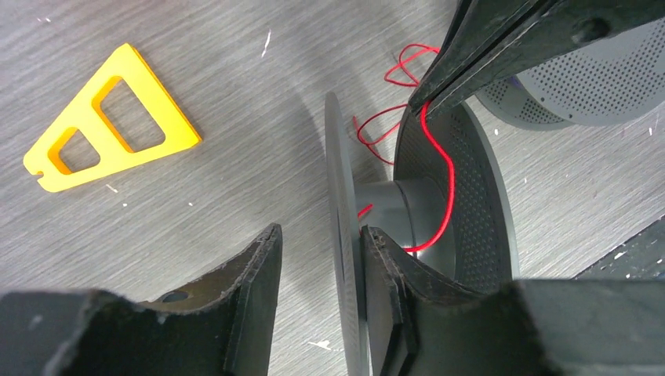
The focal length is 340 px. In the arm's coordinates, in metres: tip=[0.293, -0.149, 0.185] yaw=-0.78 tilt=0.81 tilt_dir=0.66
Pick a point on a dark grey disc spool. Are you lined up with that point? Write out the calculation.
Dark grey disc spool: at (472, 254)
Going straight down, the gripper lands at: (303, 195)
Offset right in the picture ≈ 0.076 m
Offset up in the picture ≈ -0.017 m
Picture right, in the arm's axes = (cos(yaw), sin(yaw)) = (cos(-0.78), sin(-0.78)) = (0.711, -0.703)
Picture up, in the arm's axes = (-sin(yaw), cos(yaw)) = (0.703, 0.711)
Move = offset right · picture right + offset up · picture up = 0.076 · (0.711, -0.703) + (-0.017) · (0.703, 0.711) = (0.042, -0.066) m
Goal = tip + move = (0.293, -0.149) + (0.042, -0.066) = (0.335, -0.215) m
Length of the move = √(0.042² + (-0.066)²) = 0.078 m
Lined up (within 0.02 m)? 0.078 ≥ 0.02, so no
